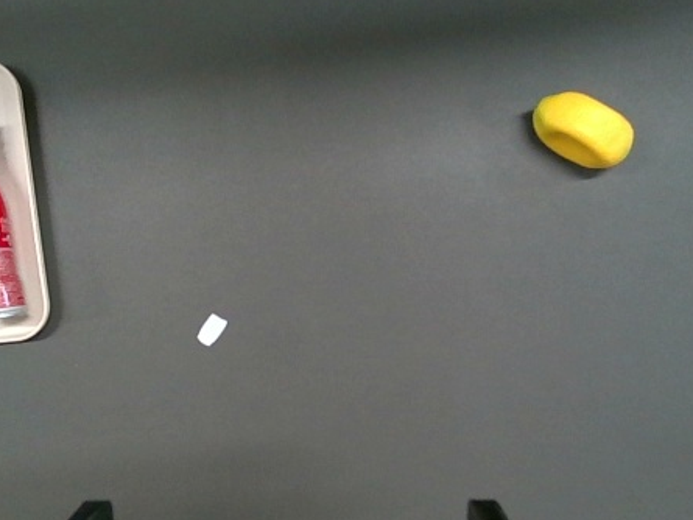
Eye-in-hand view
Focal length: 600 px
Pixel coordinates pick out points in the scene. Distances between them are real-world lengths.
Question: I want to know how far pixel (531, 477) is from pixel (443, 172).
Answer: 29.4 centimetres

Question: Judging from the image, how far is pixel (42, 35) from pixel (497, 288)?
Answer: 49.0 centimetres

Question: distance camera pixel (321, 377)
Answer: 55.7 centimetres

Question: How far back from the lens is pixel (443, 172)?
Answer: 55.8 centimetres

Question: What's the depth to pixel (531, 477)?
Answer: 54.9 centimetres

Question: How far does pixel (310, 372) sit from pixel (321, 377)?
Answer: 1.1 centimetres

